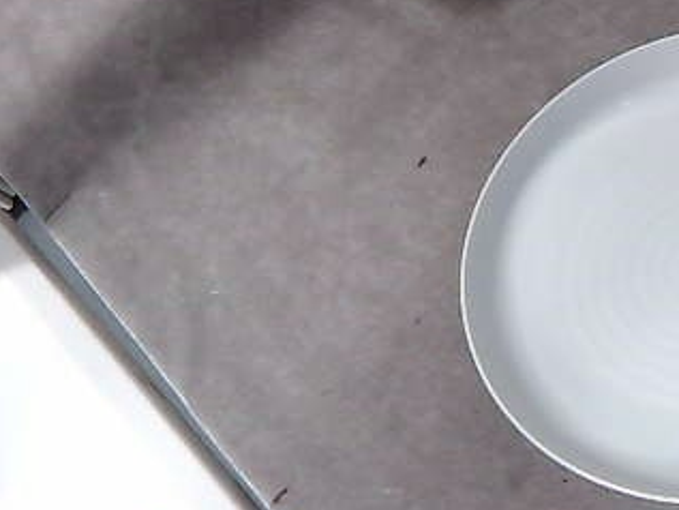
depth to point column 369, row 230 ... 43.2 centimetres
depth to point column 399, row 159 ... 44.1 centimetres
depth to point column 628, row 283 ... 35.7 centimetres
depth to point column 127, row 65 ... 55.9 centimetres
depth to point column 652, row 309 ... 34.9 centimetres
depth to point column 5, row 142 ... 58.1 centimetres
